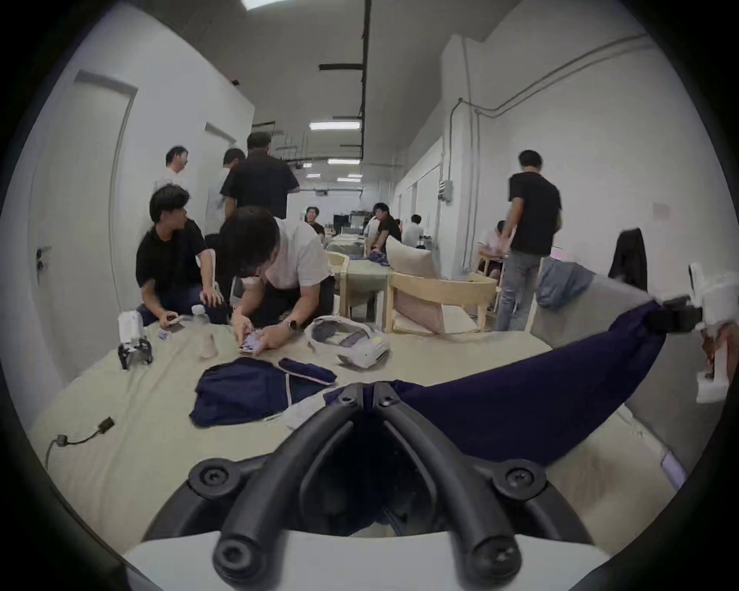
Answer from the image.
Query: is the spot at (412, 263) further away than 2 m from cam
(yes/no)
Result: no
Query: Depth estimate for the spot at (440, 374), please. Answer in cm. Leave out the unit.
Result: 63.9
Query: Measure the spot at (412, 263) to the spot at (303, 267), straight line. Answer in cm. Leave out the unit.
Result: 44.5
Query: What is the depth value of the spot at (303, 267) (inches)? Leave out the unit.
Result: 34.1
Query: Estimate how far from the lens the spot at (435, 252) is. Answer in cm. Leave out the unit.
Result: 431.3
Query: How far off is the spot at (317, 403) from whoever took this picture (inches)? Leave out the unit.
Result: 19.2
